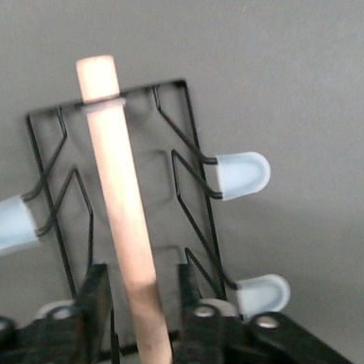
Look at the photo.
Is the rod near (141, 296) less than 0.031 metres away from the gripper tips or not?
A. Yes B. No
A. Yes
